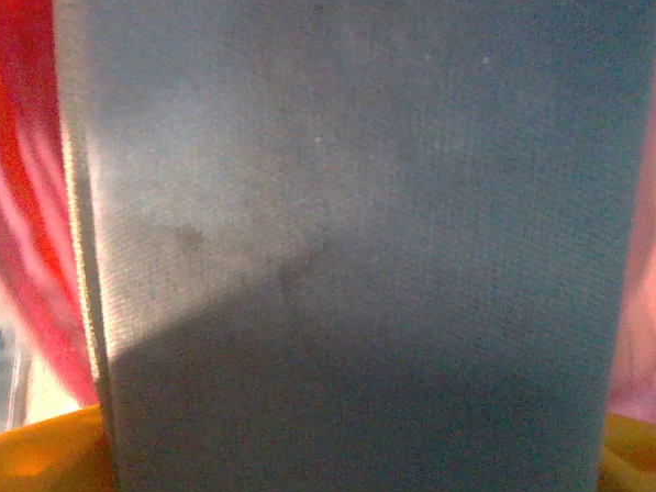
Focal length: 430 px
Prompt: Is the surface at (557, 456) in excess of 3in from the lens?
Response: no

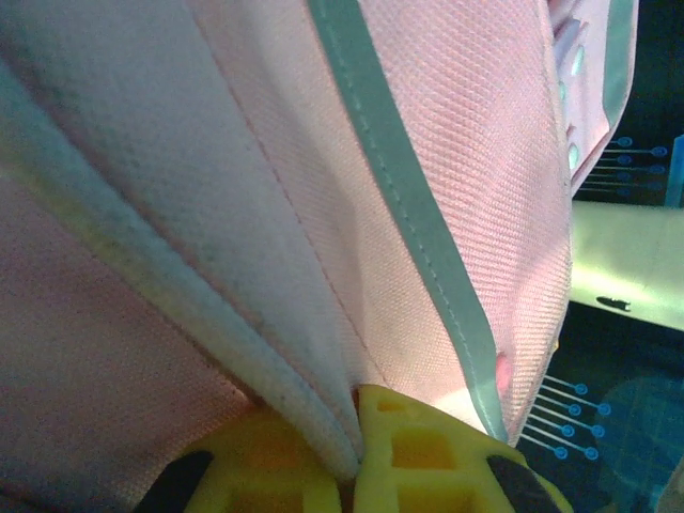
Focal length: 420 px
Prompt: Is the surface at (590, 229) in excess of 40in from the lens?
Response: no

